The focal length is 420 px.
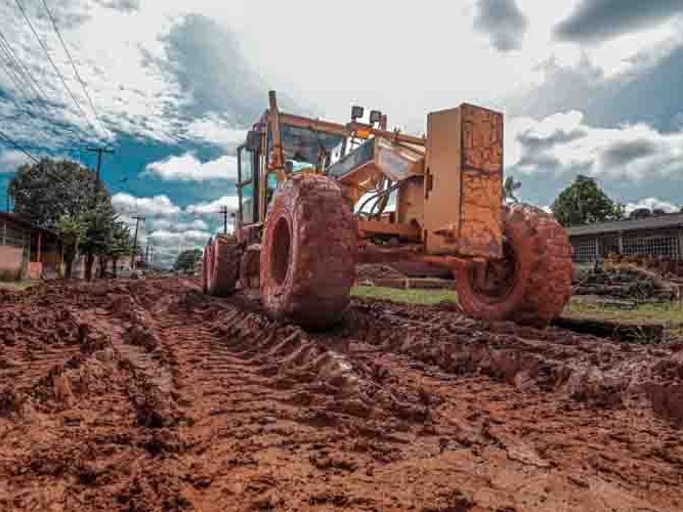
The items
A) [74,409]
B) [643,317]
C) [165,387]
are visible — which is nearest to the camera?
[74,409]

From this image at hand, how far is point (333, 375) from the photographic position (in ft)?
7.84

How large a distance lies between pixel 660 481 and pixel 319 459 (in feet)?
3.81

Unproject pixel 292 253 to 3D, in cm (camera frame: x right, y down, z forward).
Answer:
(-47, -2, 398)

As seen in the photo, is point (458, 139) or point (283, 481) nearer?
point (283, 481)

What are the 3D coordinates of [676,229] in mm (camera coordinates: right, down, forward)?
(14309, -1121, 19025)

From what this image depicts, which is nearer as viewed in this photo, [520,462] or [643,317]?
[520,462]

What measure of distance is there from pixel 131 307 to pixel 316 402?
4785mm

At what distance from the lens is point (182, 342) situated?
3673 mm

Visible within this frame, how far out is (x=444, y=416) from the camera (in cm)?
201

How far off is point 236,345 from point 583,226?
90.0 feet

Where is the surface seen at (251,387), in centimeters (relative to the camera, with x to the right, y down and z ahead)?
(-51, 74, 234)

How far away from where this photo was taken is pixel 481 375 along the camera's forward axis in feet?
9.55

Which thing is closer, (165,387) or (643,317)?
(165,387)

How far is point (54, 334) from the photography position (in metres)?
3.68

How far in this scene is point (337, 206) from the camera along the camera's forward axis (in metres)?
3.75

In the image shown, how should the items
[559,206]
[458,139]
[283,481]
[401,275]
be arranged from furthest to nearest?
[559,206] → [401,275] → [458,139] → [283,481]

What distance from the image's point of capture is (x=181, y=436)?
158 cm

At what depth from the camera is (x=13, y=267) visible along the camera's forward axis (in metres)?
18.0

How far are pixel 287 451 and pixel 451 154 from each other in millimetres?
3246

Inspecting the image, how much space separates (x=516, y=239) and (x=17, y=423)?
450cm

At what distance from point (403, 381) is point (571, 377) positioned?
0.98 meters

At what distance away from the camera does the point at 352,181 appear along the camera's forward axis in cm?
539
